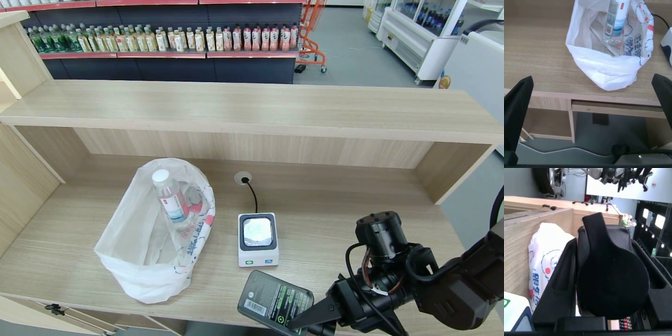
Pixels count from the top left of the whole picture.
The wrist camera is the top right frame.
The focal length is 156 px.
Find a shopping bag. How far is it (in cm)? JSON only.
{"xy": [608, 70], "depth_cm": 36.8}
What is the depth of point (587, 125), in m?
1.06
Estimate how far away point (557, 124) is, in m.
0.94
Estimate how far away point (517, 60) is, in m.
0.46
